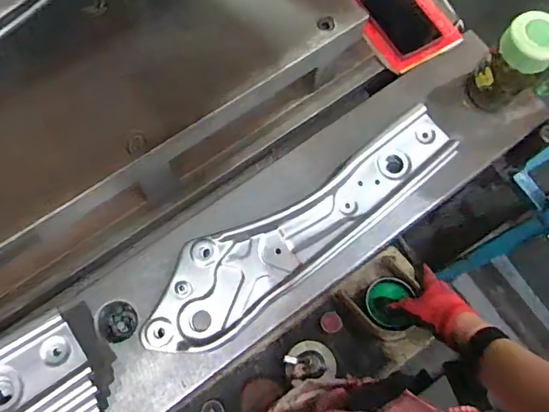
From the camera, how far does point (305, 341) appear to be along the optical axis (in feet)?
2.234

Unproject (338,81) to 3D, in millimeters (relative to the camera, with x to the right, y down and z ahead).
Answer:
(85, -167, 649)

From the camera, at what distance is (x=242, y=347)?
540mm

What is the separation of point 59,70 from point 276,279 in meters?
0.316

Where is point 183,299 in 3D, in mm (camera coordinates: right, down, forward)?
(-101, 104, 533)

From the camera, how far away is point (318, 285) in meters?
0.580

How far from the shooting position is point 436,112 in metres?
0.668

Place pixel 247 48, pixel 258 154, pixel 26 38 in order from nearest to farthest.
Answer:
pixel 26 38 → pixel 247 48 → pixel 258 154

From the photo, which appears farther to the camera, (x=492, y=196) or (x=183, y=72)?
(x=492, y=196)

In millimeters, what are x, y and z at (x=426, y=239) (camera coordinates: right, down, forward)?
(522, 117, 1647)

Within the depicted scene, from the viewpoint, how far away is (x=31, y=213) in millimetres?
480

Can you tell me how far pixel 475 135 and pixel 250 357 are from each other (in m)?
0.441

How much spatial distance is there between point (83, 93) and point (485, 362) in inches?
20.08

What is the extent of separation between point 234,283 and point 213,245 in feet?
0.161

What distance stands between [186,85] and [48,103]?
0.138 metres

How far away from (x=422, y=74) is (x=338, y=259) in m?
0.299

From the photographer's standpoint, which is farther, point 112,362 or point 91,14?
point 112,362

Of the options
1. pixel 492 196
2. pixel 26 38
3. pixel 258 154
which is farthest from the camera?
pixel 492 196

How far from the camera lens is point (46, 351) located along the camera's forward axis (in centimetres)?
46.8

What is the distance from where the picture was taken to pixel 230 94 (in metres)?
0.506

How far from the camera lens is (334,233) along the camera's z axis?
1.893 feet

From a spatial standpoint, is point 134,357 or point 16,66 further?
point 134,357

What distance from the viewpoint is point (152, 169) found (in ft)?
1.718
